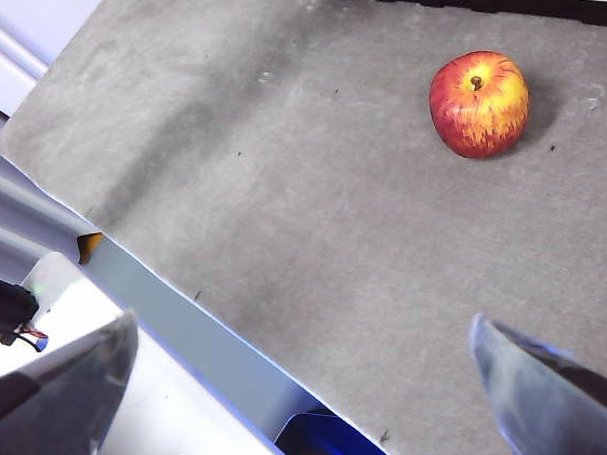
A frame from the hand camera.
Q1. For this image, is the camera closer to the spot at column 546, row 402 or not, when compared with the spot at column 420, row 50? Return a boolean.
A1. true

Q2. What is the true 3D distance from the spot at column 546, row 402 to the spot at column 169, row 372?
A2. approx. 0.392 m

Q3. The spot at column 340, row 49 vs the spot at column 241, row 426: is the first one farther from the camera? Return a boolean.
A3. true

Q4. Going by depth from the camera, is the spot at column 252, row 154 the nearer one relative to the spot at column 169, row 372? Return a boolean.
A4. false

Q5. Check whether the distance from the camera to the spot at column 536, row 286 is below 0.2 m. Return a boolean.
A5. false

Q6. what's the real distance the spot at column 536, row 286 to the spot at column 340, row 49
A6. approx. 0.321 m

